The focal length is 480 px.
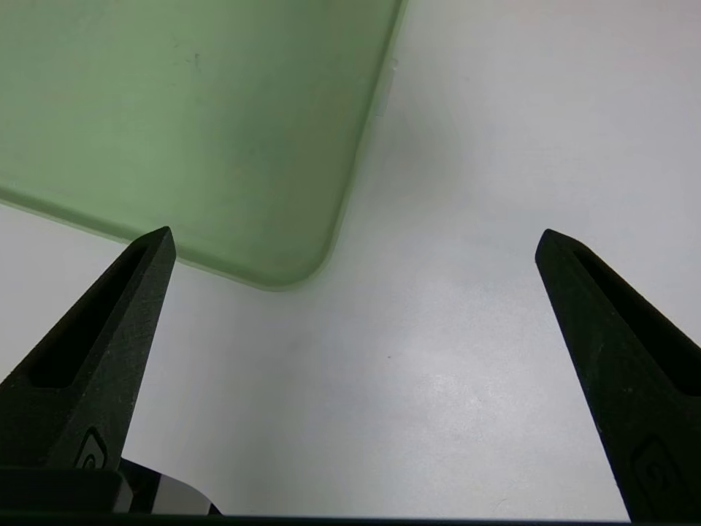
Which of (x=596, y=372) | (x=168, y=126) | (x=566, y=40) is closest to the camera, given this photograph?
(x=596, y=372)

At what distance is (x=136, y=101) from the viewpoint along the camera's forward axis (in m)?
0.27

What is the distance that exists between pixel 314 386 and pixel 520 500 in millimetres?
134

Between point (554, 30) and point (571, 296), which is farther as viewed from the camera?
point (554, 30)

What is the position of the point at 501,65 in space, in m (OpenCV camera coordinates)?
(0.078, -0.103, 0.255)

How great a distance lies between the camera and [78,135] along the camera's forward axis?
0.28 m

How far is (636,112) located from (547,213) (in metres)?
0.07

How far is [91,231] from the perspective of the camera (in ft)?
0.93

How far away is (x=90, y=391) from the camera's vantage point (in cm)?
7.0

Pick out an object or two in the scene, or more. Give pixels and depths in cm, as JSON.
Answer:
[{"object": "table", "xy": [353, 409], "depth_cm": 28.0}]

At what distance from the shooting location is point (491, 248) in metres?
0.26

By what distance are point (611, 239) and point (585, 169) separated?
39mm

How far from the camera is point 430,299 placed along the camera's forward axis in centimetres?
27.0

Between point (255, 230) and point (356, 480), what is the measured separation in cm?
16.1

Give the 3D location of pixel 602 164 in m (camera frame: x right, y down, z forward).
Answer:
(0.129, -0.051, 0.255)

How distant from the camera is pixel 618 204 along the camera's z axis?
256mm

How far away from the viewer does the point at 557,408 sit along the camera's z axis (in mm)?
269

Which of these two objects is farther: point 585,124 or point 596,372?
point 585,124
